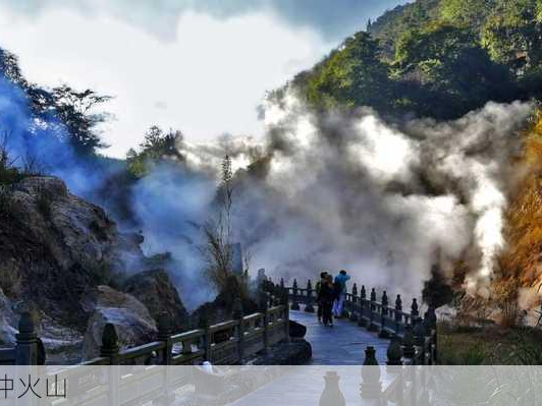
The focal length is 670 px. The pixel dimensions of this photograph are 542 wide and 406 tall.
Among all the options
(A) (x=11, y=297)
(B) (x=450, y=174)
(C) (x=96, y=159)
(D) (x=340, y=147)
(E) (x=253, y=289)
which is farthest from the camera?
(C) (x=96, y=159)

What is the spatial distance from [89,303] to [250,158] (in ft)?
144

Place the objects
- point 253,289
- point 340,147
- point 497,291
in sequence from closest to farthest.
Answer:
point 253,289
point 497,291
point 340,147

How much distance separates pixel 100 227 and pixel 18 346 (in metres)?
19.9

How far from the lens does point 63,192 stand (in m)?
25.4

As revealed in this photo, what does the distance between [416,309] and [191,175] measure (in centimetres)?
4540

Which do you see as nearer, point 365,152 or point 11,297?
point 11,297

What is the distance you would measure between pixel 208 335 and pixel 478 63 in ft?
141

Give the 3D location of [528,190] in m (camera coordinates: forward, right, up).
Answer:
(35.42, 13.51, 0.64)

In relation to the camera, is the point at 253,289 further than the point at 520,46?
No

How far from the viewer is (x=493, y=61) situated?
5152cm

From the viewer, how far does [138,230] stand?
4935 centimetres

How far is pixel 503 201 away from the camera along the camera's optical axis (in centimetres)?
3654

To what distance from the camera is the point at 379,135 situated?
46.9m

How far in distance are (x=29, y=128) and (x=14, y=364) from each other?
158 feet

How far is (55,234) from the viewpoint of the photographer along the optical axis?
22.7m

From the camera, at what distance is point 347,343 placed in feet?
63.7

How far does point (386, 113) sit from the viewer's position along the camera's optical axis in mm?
49839

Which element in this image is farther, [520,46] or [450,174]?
[520,46]

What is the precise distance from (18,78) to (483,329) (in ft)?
143

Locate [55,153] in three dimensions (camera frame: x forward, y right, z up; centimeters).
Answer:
(5323, -1705, 395)

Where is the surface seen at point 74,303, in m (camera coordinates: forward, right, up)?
(20.59, -6.00, -3.09)

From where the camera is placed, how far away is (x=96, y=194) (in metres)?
54.6
